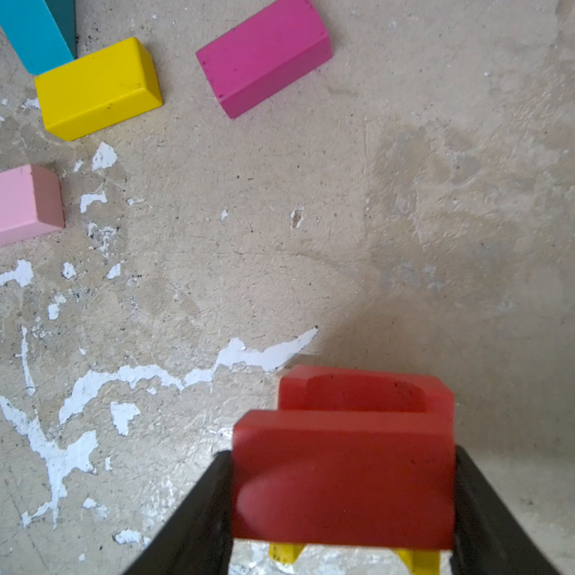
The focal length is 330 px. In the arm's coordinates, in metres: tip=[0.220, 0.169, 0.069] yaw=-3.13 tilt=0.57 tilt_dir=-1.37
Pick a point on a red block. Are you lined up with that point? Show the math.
Red block: at (339, 477)
Where the gripper would land: (329, 471)
Gap right in the image ≈ 0.005 m
Gap up in the image ≈ 0.007 m
Image right, in the arm's axes = (cos(yaw), sin(yaw)) = (cos(-3.13), sin(-3.13)) = (-1.000, -0.012)
Image up, in the arm's axes = (-sin(yaw), cos(yaw)) = (0.012, -1.000)
Move = gap right × image right + gap up × image up = 0.005 × (-1.000, -0.012) + 0.007 × (0.012, -1.000) = (-0.005, -0.007) m
Target = tip + move = (0.220, 0.169) + (-0.005, -0.007) = (0.215, 0.162) m
Distance to move = √((-0.005)² + (-0.007)²) = 0.009 m
Lined up (within 0.02 m)? 0.009 < 0.02, so yes
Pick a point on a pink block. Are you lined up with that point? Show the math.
Pink block: at (278, 44)
Where the gripper would land: (329, 471)
Gap right in the image ≈ -0.029 m
Gap up in the image ≈ 0.163 m
Image right, in the arm's axes = (cos(yaw), sin(yaw)) = (cos(-3.13), sin(-3.13)) = (-1.000, -0.012)
Image up, in the arm's axes = (-sin(yaw), cos(yaw)) = (0.012, -1.000)
Move = gap right × image right + gap up × image up = -0.029 × (-1.000, -0.012) + 0.163 × (0.012, -1.000) = (0.031, -0.163) m
Target = tip + move = (0.220, 0.169) + (0.031, -0.163) = (0.251, 0.006) m
Distance to move = √(0.031² + (-0.163)²) = 0.166 m
Lined up (within 0.02 m)? 0.166 ≥ 0.02, so no
